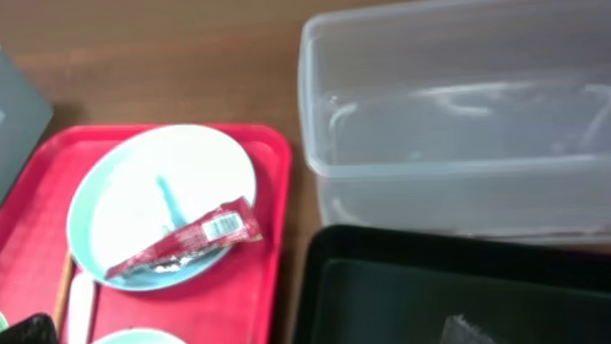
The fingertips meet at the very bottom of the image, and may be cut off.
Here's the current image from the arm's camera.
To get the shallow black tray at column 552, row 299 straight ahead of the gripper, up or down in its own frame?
down
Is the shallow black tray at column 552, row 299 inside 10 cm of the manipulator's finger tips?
nope
